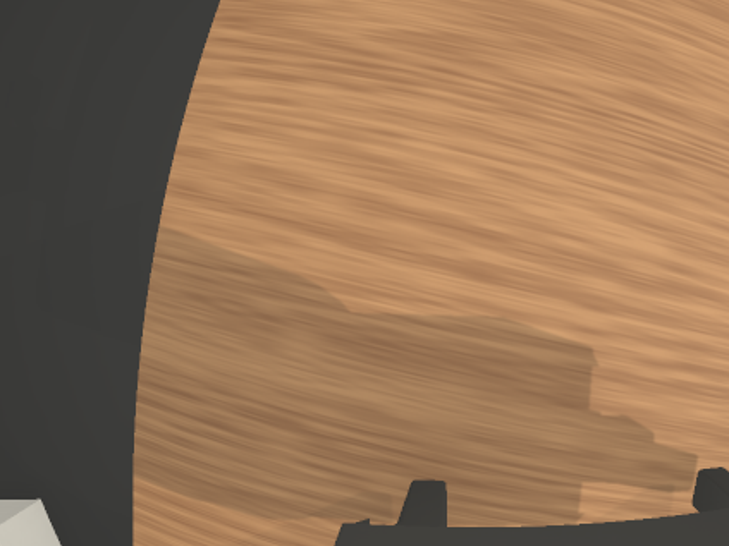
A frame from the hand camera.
I want to know how far the surface at (545, 411) is from the camera. (Unit: cm) A rough figure will do. Return JSON.
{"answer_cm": 13}
Quick one: depth of the surface at (281, 440), in cm? A rough figure will do. Return JSON.
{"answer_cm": 14}
What's the camera's distance to the surface at (172, 42), in cm? A rough figure will do. Return JSON.
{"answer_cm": 111}
Estimate depth: the surface at (693, 287). (Unit: cm) A rough figure will do. Return JSON.
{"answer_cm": 12}
camera distance: the surface at (105, 210) less than the surface at (222, 232)? Return JSON.
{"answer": false}
I'd like the distance from the camera to the surface at (36, 416). (Unit: cm) A rough figure will do. Return JSON.
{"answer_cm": 123}
Compute the norm of the vector from the surface at (172, 42) to the surface at (105, 210). (Unit: cm) A rough figure will do. Return JSON.
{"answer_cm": 43}
